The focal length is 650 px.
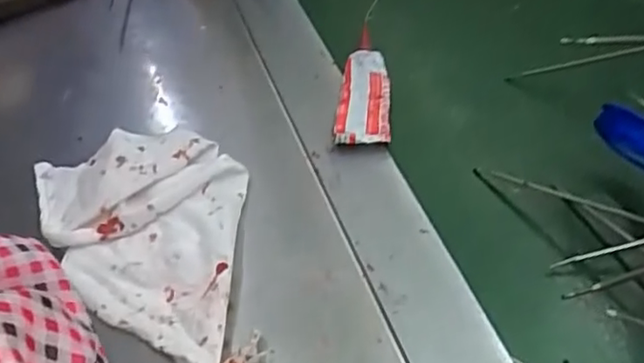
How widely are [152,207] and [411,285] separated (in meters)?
0.16

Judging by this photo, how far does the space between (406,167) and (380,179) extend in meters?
0.02

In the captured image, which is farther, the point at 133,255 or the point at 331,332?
the point at 133,255

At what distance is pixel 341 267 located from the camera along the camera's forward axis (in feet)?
1.21

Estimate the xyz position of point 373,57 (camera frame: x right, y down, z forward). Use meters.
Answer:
(0.036, -0.087, 0.457)

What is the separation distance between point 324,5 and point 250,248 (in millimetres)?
244

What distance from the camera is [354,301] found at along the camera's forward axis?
1.161 ft

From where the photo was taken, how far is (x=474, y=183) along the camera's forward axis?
0.41 meters

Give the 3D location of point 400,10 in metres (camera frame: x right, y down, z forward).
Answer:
(0.061, -0.133, 0.507)

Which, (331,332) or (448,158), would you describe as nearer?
(331,332)

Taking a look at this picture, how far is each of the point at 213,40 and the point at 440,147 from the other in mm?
214

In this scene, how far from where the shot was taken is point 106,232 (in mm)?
389

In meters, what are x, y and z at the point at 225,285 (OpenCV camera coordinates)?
(-0.052, 0.056, 0.353)

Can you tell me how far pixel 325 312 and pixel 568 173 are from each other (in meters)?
0.18

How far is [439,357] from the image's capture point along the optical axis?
0.33 metres

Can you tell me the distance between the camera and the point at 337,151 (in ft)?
1.40

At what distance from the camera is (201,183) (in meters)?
0.40

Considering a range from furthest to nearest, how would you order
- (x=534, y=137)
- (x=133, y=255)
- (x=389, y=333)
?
1. (x=534, y=137)
2. (x=133, y=255)
3. (x=389, y=333)

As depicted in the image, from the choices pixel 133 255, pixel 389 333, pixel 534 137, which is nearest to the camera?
pixel 389 333

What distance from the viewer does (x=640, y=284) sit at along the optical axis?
342mm

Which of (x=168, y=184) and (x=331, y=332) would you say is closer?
(x=331, y=332)

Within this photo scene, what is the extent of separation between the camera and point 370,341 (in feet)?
1.11

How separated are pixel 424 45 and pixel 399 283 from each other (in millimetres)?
222
